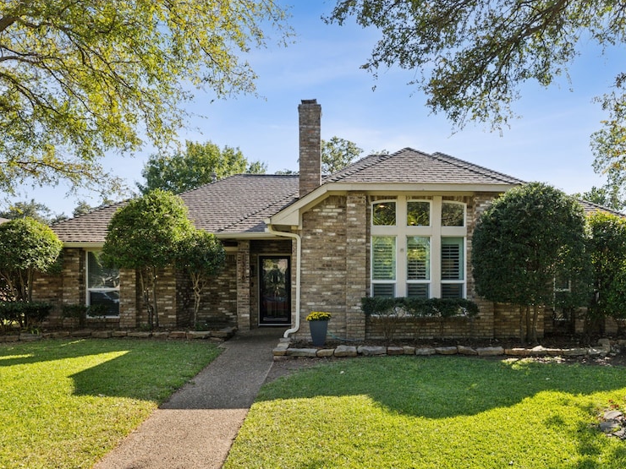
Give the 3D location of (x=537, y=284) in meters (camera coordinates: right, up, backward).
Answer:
(4.65, -1.03, -8.75)

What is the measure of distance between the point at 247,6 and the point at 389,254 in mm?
6259

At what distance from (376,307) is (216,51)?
261 inches

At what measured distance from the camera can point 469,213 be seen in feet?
34.0

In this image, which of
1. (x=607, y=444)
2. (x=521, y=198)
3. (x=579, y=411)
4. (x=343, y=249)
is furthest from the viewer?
(x=343, y=249)

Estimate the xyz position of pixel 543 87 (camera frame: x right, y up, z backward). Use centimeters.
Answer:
(400, 255, -731)

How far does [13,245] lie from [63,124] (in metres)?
4.14

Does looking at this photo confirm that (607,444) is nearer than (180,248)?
Yes

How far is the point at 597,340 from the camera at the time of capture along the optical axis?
997 centimetres

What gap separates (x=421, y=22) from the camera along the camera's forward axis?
6582 mm

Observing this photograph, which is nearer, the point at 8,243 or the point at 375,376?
the point at 375,376

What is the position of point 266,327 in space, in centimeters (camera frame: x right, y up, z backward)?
(-140, -289, -1384)

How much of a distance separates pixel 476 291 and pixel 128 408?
7114 millimetres

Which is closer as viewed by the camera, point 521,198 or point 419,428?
point 419,428

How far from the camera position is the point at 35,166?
37.4 feet

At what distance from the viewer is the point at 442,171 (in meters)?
11.0

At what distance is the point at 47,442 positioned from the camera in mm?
5006

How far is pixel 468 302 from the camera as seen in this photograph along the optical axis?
9849 millimetres

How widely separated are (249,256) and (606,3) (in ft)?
33.8

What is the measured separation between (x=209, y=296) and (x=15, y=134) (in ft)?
21.4

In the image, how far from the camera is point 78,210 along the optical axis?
48426 millimetres

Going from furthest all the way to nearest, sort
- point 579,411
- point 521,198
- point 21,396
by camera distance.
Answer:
point 521,198 → point 21,396 → point 579,411

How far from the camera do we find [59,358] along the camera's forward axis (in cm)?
938
